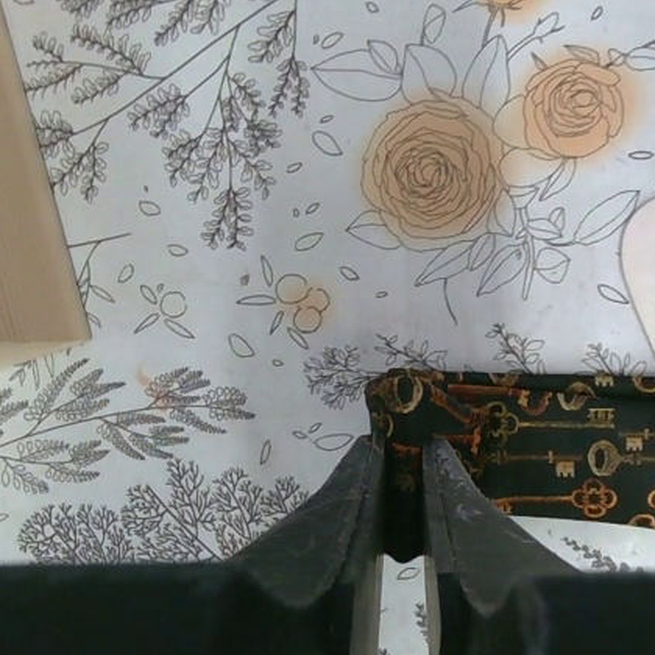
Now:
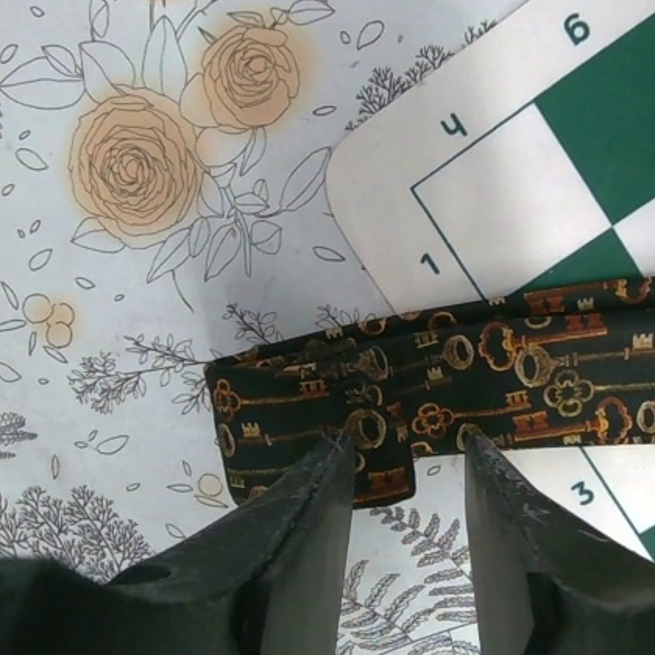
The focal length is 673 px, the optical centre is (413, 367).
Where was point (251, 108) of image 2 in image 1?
[567, 138]
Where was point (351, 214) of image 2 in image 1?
[646, 260]
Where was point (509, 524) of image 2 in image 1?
on the gripper
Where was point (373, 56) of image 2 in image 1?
out of view
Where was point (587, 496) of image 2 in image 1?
out of view
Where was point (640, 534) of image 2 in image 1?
out of view
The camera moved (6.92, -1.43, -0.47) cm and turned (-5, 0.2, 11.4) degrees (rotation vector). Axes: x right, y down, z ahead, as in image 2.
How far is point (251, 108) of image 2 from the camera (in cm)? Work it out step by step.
In image 1: (567, 138)
Lens distortion: small
Corrected for the turn = (567, 138) rotated by (5, -0.2, -11.4) degrees = (514, 44)
Disparity in x = 514 − 251 = 263 px
Pixels from centre = 514 − 413 = 101 px
Depth = (focal length × move right − pixels from centre × move ahead) ÷ disparity = (673 × 6.92 − 101 × (-0.47)) ÷ 263 = (4657.16 − (-47.47)) ÷ 263 = 4704.63 ÷ 263 = 17.9 cm
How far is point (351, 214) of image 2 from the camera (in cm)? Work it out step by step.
In image 1: (646, 260)
Lens distortion: small
Corrected for the turn = (646, 260) rotated by (5, -0.2, -11.4) degrees = (616, 154)
Disparity in x = 616 − 351 = 265 px
Pixels from centre = 616 − 413 = 203 px
Depth = (focal length × move right − pixels from centre × move ahead) ÷ disparity = (673 × 6.92 − 203 × (-0.47)) ÷ 265 = (4657.16 − (-95.41)) ÷ 265 = 4752.57 ÷ 265 = 17.9 cm
